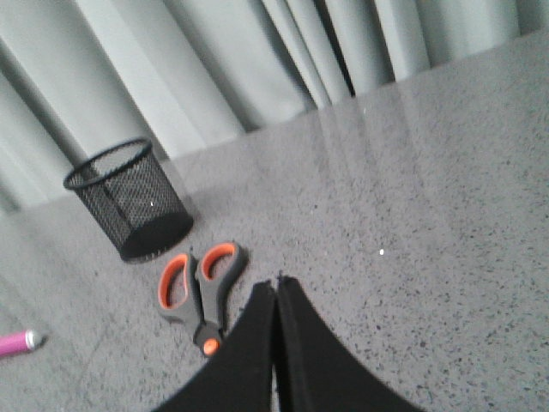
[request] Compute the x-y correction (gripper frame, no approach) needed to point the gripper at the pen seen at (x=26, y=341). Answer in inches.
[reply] Move 8.3 inches left and 6.7 inches down.
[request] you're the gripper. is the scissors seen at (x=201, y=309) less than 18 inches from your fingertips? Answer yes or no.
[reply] yes
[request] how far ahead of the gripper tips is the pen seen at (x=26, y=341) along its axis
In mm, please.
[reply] 198 millimeters along the approach axis.
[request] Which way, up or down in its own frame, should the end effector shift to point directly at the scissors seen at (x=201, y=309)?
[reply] The gripper should go down.
